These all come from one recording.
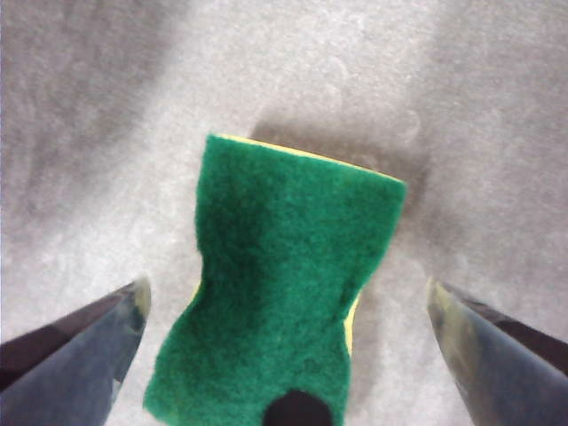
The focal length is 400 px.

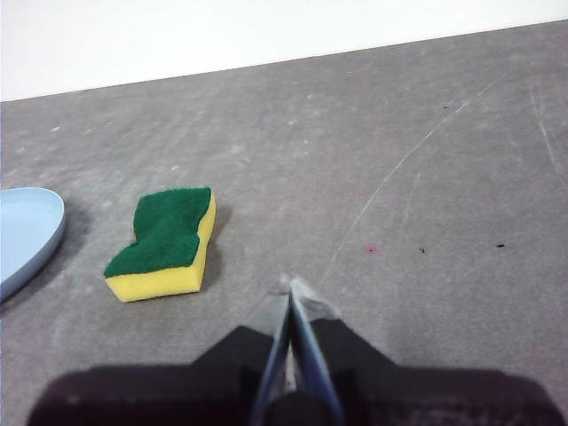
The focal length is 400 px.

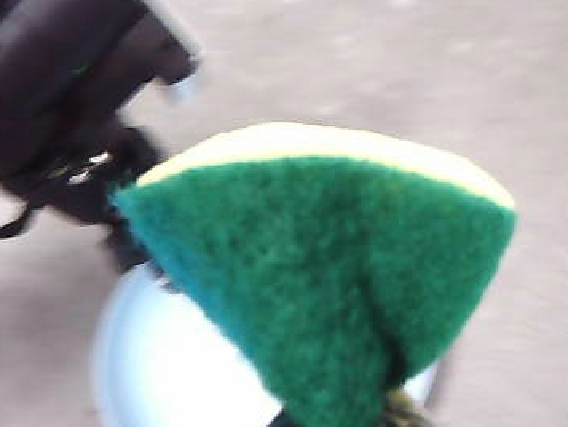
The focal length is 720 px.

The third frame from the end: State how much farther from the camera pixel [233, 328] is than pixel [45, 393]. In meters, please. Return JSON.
{"result_m": 0.053}
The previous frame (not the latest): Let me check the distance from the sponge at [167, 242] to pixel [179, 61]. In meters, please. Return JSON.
{"result_m": 0.579}
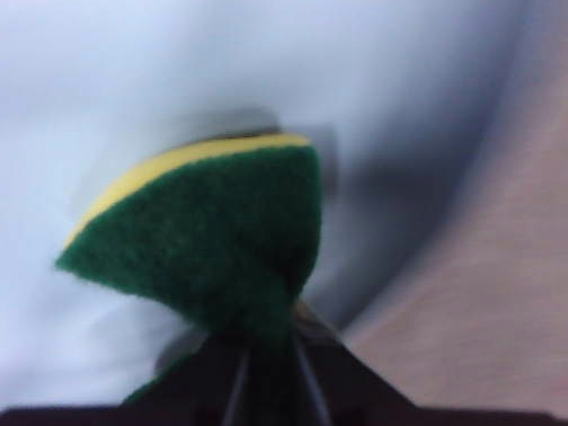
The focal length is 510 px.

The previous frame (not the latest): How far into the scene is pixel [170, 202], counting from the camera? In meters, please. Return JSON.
{"result_m": 0.093}
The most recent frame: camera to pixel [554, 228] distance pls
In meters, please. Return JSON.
{"result_m": 0.309}
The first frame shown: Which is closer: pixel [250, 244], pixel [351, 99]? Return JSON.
{"result": "pixel [250, 244]"}
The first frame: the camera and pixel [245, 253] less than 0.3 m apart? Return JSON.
{"result": true}
